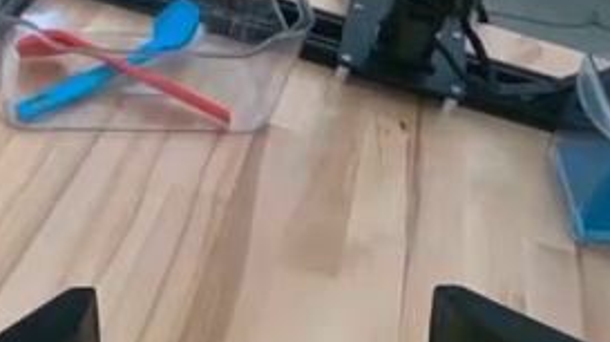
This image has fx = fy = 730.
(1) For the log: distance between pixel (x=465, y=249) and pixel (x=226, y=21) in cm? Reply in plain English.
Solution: Best guess: 32.4 centimetres.
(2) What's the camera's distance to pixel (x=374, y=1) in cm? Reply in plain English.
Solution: Somewhere near 80.1 centimetres.
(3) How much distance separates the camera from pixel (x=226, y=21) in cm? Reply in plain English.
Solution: Depth: 72.3 centimetres.
